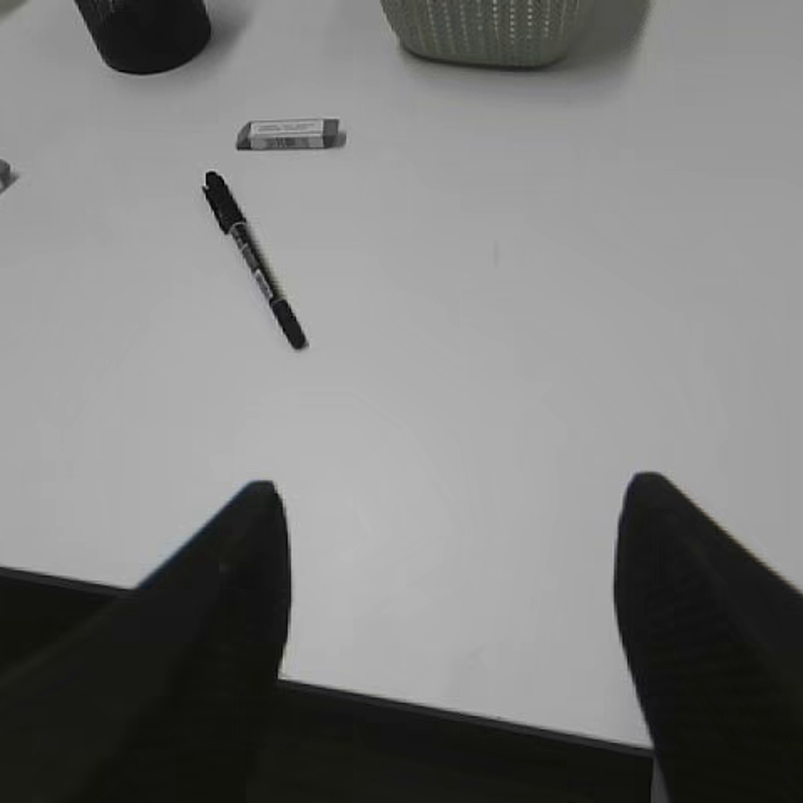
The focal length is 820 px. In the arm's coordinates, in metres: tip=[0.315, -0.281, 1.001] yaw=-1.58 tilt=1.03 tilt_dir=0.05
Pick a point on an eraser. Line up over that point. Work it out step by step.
Eraser: at (261, 134)
Going straight down, the gripper lands at: (508, 779)
Error right in the image ≈ -0.131 m
Error up in the image ≈ 0.358 m
Image right, in the arm's axes = (cos(yaw), sin(yaw)) = (cos(-1.58), sin(-1.58)) = (-0.009, -1.000)
Image up, in the arm's axes = (-sin(yaw), cos(yaw)) = (1.000, -0.009)
Move = error right * image right + error up * image up = -0.131 * (-0.009, -1.000) + 0.358 * (1.000, -0.009) = (0.359, 0.128) m
Goal = tip + move = (0.315, -0.281) + (0.359, 0.128) = (0.674, -0.153) m
Length of the move = sqrt(0.359^2 + 0.128^2) = 0.381 m
Lined up before the move (within 0.02 m)? 0.381 >= 0.02, so no
